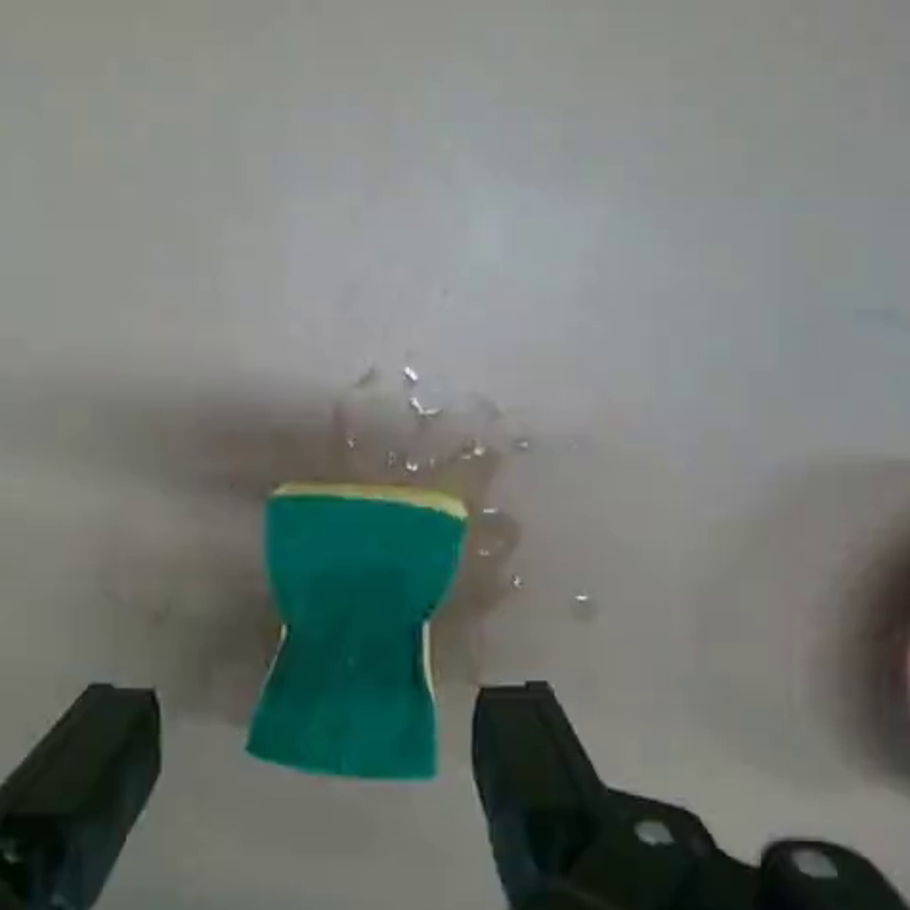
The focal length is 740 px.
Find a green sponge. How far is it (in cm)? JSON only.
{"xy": [360, 555], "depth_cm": 25.2}
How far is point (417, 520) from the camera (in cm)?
24.9
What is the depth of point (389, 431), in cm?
27.5
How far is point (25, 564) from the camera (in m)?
0.284
